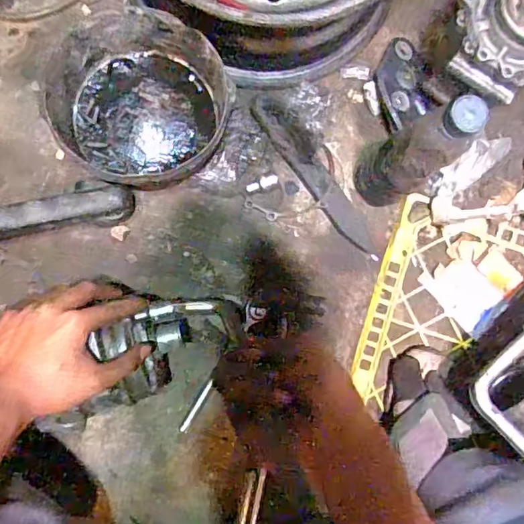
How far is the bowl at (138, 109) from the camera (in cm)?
57.4
